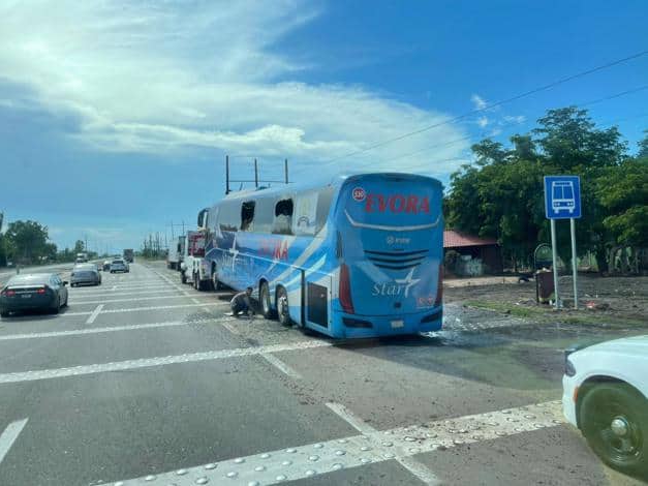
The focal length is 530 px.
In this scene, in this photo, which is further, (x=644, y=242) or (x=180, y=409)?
(x=644, y=242)

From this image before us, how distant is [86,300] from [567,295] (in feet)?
61.5

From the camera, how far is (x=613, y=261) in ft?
100

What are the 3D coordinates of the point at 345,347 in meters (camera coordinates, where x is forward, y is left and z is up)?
(10.23, -0.41, -2.01)

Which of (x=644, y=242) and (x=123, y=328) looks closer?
(x=123, y=328)

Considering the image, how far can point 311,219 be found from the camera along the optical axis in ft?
36.0

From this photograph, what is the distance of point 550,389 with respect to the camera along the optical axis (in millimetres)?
6909

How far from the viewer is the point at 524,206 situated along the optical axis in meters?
31.5

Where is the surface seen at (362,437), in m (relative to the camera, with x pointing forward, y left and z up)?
(5.25, -0.37, -1.91)

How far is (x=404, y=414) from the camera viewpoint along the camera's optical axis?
6.00 meters

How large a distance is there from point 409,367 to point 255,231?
26.1 feet

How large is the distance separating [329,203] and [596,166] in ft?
102

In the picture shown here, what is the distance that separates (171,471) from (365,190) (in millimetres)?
6458

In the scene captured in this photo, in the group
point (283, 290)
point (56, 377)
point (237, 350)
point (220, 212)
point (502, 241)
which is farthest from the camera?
point (502, 241)

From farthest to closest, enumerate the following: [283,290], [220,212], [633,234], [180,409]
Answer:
[633,234], [220,212], [283,290], [180,409]

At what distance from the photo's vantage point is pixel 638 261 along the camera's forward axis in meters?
30.1

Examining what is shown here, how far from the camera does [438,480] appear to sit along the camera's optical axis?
4.27 metres

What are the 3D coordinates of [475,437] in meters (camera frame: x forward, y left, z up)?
(5.20, -1.48, -1.89)

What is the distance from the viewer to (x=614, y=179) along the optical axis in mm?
28641

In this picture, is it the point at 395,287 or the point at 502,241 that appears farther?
the point at 502,241

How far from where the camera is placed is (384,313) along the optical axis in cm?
1008

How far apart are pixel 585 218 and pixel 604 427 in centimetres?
2858

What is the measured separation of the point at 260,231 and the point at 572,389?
10825 mm
